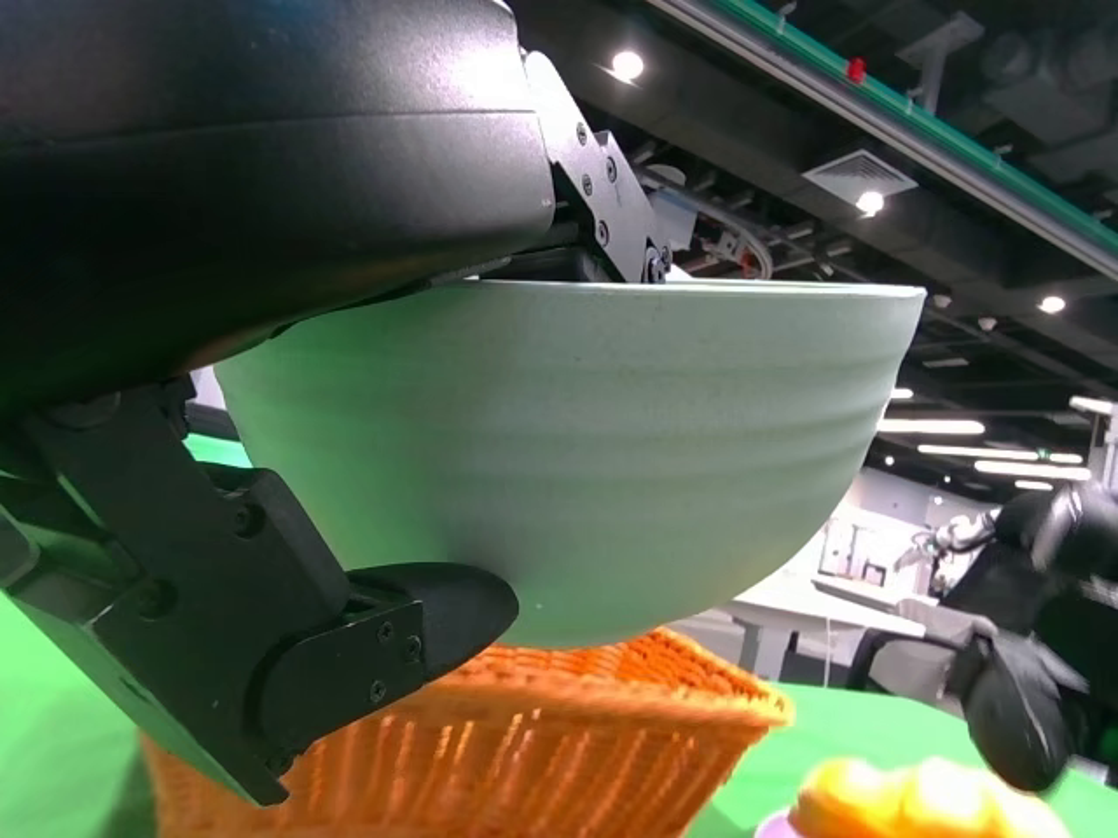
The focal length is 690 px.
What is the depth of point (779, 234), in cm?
465.6
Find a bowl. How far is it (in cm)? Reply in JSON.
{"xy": [626, 449], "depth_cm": 10.6}
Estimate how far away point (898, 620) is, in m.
1.353
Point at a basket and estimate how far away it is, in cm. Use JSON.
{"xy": [612, 741], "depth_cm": 28.0}
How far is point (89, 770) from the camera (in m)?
0.294
